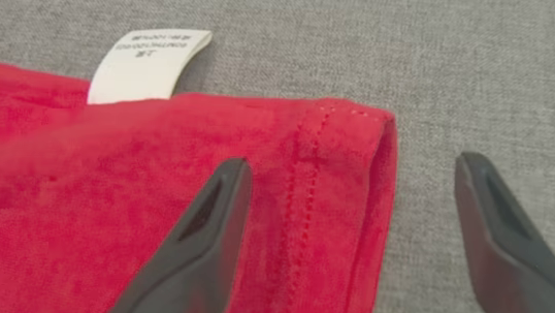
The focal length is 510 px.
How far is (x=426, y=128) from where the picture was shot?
0.136m

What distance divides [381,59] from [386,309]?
7.2cm

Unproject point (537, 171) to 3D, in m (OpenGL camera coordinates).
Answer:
(0.068, -0.004, -0.126)

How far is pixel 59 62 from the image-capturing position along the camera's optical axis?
0.168 metres

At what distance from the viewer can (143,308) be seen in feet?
0.246

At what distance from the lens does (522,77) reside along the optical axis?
0.459 feet

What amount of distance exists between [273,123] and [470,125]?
54mm

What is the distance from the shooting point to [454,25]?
15.3 cm

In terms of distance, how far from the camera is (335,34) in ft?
0.513

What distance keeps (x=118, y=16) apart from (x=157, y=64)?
1.26 inches

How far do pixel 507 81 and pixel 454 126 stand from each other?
0.075 ft

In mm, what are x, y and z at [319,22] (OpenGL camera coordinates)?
(13, 42, -160)

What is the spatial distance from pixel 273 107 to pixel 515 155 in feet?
0.216

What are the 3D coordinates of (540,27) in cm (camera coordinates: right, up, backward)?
(8.2, 4.0, -14.8)

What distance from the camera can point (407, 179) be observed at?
13.0cm

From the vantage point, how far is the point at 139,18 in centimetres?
17.2

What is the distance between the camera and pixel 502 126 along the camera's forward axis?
0.134 metres
